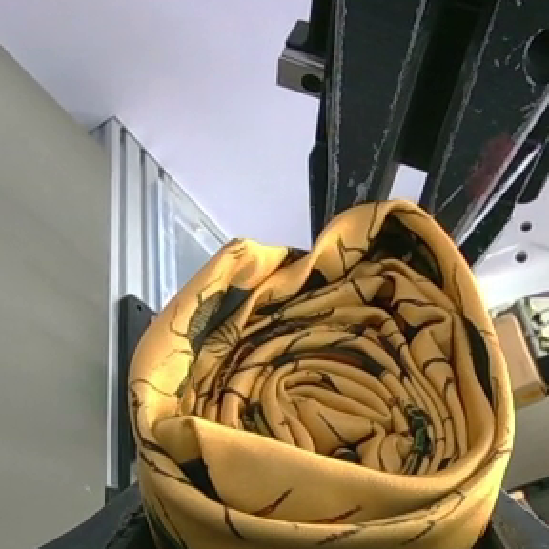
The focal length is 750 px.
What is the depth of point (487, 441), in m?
0.10
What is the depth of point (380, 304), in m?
0.13
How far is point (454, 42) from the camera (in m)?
0.14
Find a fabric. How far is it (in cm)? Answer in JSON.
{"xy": [321, 393], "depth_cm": 12.0}
